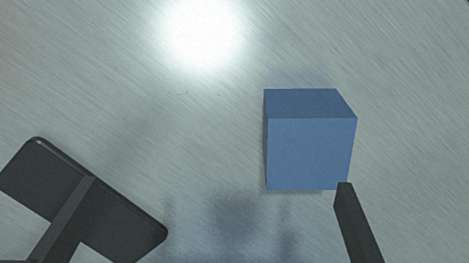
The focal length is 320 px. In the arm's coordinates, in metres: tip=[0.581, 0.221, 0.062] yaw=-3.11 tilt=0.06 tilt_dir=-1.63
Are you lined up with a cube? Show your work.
Cube: at (306, 139)
Going straight down, the gripper lands at: (230, 84)
Offset right in the picture ≈ 0.050 m
Offset up in the picture ≈ -0.017 m
Picture right, in the arm's axes = (cos(yaw), sin(yaw)) = (cos(-3.11), sin(-3.11)) = (-1.000, -0.032)
Picture up, in the arm's axes = (-sin(yaw), cos(yaw)) = (0.032, -1.000)
Move = offset right * picture right + offset up * picture up = 0.050 * (-1.000, -0.032) + (-0.017) * (0.032, -1.000) = (-0.051, 0.015) m
Target = tip + move = (0.581, 0.221) + (-0.051, 0.015) = (0.530, 0.236) m
Length of the move = sqrt((-0.051)^2 + 0.015^2) = 0.053 m
Lined up (within 0.02 m)? 0.053 >= 0.02, so no
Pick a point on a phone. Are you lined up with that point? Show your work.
Phone: at (52, 183)
Going straight down, the gripper lands at: (230, 84)
Offset right in the picture ≈ -0.151 m
Offset up in the picture ≈ -0.086 m
Picture right, in the arm's axes = (cos(yaw), sin(yaw)) = (cos(-3.11), sin(-3.11)) = (-1.000, -0.032)
Picture up, in the arm's axes = (-sin(yaw), cos(yaw)) = (0.032, -1.000)
Move = offset right * picture right + offset up * picture up = -0.151 * (-1.000, -0.032) + (-0.086) * (0.032, -1.000) = (0.148, 0.091) m
Target = tip + move = (0.581, 0.221) + (0.148, 0.091) = (0.729, 0.312) m
Length of the move = sqrt(0.148^2 + 0.091^2) = 0.174 m
Lined up (within 0.02 m)? 0.174 >= 0.02, so no
